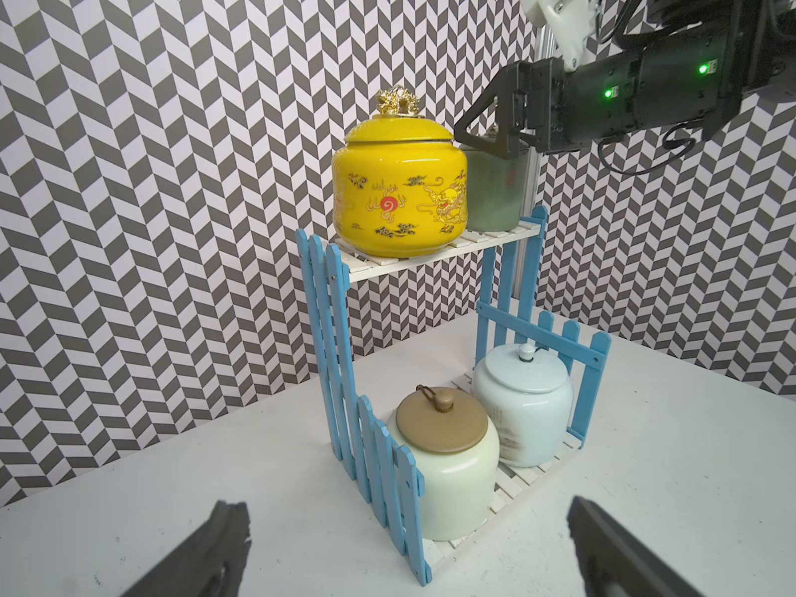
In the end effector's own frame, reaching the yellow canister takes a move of 0.3 inches right, 2.7 inches up and 8.8 inches forward.
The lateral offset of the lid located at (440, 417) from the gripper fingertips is 2.2 inches right.
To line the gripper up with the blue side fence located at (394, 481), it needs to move 0.2 inches right.
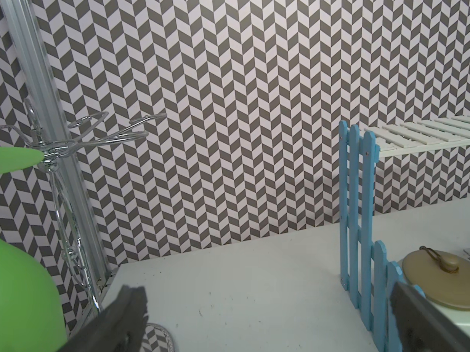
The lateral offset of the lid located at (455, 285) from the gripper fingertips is 9.8 inches right.
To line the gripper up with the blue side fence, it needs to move 6.7 inches right.
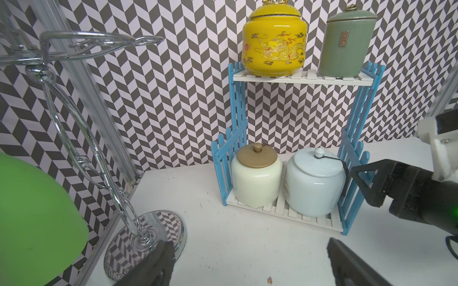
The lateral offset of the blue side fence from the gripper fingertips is 1.5 inches left.
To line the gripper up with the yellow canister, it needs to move 2.2 inches right.
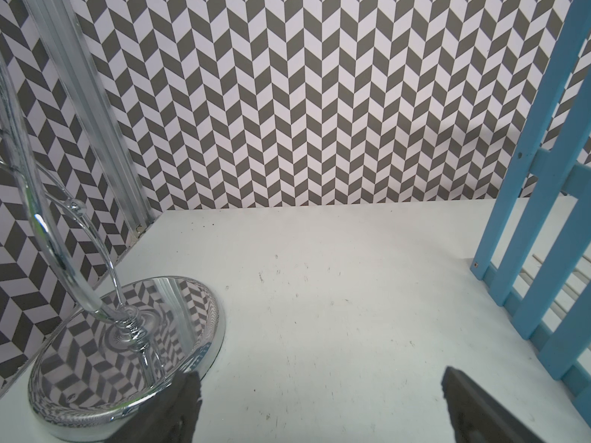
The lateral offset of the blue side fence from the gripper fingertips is 8.0 inches right.
